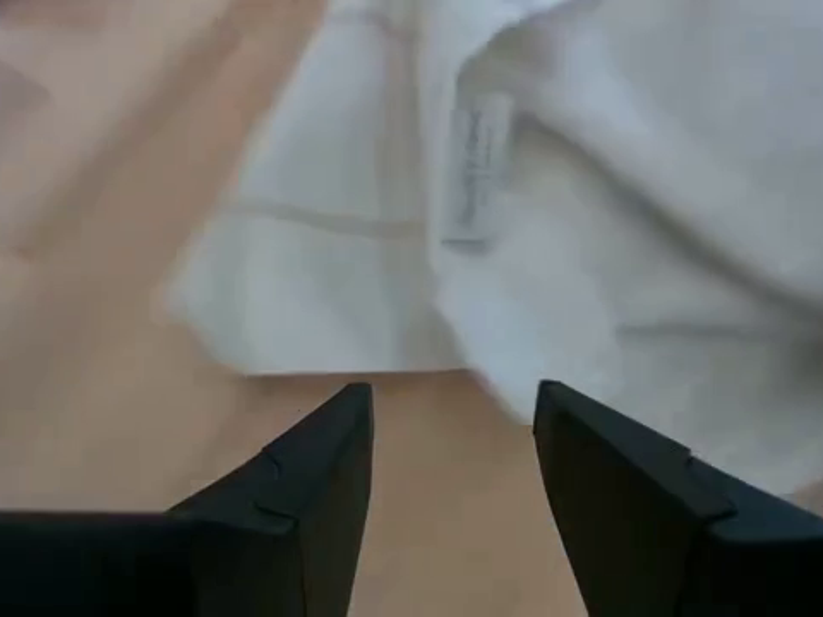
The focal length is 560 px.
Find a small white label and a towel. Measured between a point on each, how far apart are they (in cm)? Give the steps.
Small white label: pixel (479, 146), depth ≈ 20.1 cm
Towel: pixel (585, 194), depth ≈ 19.9 cm
Difference in the image plane ≈ 4.2 cm
Depth difference = 20.1 - 19.9 = 0.2 cm
Total distance = √(difference in the image plane² + depth difference²) = √(4.2² + 0.2²) = 4.2 cm
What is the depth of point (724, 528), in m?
0.055
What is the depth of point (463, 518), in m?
0.174
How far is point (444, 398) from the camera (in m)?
0.184
